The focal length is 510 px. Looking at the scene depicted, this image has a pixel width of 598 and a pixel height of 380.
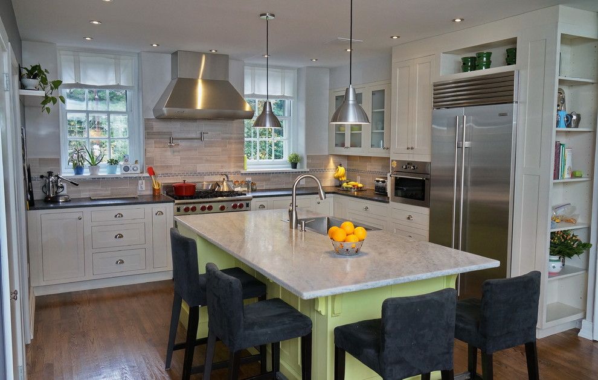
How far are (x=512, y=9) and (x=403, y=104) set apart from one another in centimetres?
164

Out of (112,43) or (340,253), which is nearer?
(340,253)

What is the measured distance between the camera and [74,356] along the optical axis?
375cm

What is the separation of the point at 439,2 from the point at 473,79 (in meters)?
0.97

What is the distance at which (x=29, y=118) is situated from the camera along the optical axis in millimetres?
5438

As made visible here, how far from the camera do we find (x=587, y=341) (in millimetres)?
4090

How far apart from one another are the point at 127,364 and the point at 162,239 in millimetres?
2191

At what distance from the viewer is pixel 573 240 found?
4.17 meters

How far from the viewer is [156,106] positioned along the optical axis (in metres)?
5.93

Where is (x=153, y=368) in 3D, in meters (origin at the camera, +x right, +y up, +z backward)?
(-1.01, -1.25, -3.54)

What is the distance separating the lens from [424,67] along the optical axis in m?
5.13

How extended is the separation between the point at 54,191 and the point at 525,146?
469 cm

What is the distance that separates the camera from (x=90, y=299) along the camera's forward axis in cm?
508

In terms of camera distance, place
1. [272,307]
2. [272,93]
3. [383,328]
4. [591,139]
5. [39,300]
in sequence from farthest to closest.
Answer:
[272,93] → [39,300] → [591,139] → [272,307] → [383,328]

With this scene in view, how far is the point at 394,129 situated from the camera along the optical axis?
18.4 ft

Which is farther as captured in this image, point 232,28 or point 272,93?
point 272,93

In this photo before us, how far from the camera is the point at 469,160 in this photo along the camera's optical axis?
4.58 meters

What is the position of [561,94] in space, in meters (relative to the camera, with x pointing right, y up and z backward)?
(2.14, 0.78, -4.15)

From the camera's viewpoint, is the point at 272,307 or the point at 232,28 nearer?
the point at 272,307

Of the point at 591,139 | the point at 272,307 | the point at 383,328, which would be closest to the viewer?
the point at 383,328

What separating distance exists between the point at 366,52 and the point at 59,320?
4.21 meters

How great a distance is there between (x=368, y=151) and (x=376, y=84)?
0.83m

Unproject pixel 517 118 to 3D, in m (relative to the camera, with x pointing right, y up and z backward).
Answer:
(1.80, 0.59, -4.18)
